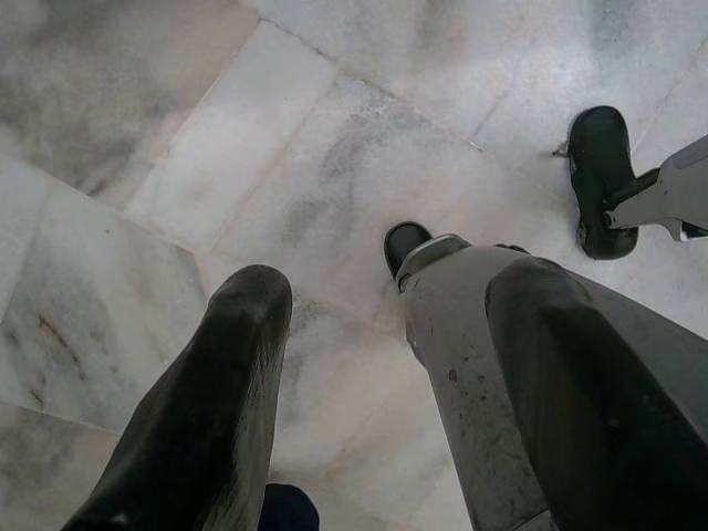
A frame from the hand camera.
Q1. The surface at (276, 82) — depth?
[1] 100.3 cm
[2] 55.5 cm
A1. [2]

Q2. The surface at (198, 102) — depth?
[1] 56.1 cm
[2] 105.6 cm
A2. [1]

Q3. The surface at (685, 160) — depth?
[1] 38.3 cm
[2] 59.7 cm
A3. [1]

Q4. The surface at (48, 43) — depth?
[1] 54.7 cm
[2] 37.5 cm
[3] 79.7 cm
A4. [1]

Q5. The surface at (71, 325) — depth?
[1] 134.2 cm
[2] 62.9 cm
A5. [2]

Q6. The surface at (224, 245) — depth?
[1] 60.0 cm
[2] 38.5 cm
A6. [1]

